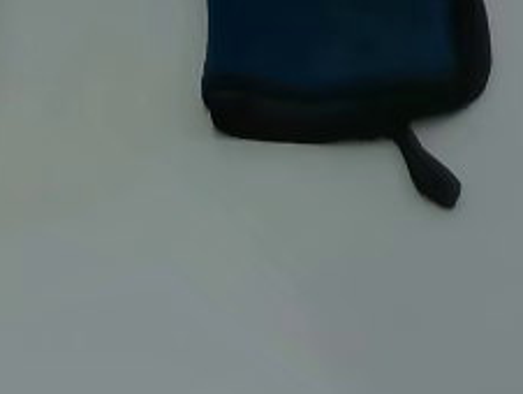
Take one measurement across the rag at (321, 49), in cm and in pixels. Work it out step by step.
Actual span ≈ 11.5 cm
Endpoints: (205, 44), (490, 57)
Apparent span = sqrt((490 - 205)^2 + (57 - 44)^2) = 285 px
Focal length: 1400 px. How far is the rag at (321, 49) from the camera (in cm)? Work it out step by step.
Distance from the camera = focal length * actual span / apparent span = 1400 * 11.5 / 285 = 56.5 cm
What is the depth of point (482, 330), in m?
0.512
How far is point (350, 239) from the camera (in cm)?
53.5
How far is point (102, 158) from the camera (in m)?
0.561
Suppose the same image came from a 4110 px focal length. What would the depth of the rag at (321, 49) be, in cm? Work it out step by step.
Distance from the camera = focal length * actual span / apparent span = 4110 * 11.5 / 285 = 165.8 cm
